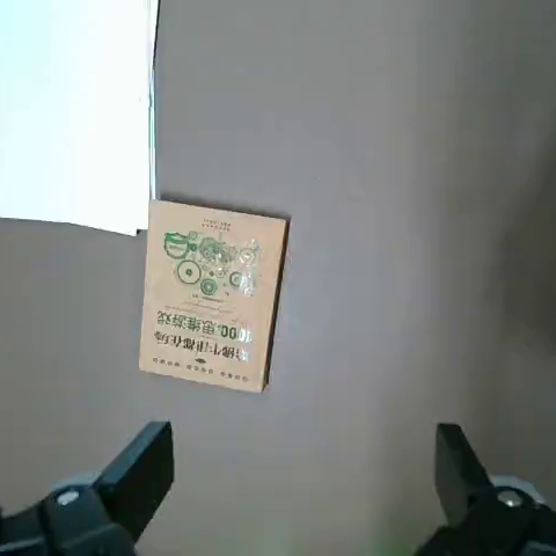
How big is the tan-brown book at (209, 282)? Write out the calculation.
Actual size ~ 22.9 cm
Edges: (197, 380), (219, 210)
Size in pixels = sqrt((219 - 197)**2 + (380 - 210)**2) = 171 px
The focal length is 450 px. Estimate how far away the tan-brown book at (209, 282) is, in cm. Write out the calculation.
Distance from the camera = focal length * actual size / size in pixels = 450 * 22.9 / 171 = 60.3 cm
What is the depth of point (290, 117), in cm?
53.5
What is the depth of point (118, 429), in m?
0.642
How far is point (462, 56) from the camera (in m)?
0.507
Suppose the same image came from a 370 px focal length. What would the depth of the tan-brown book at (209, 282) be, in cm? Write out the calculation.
Distance from the camera = focal length * actual size / size in pixels = 370 * 22.9 / 171 = 49.5 cm
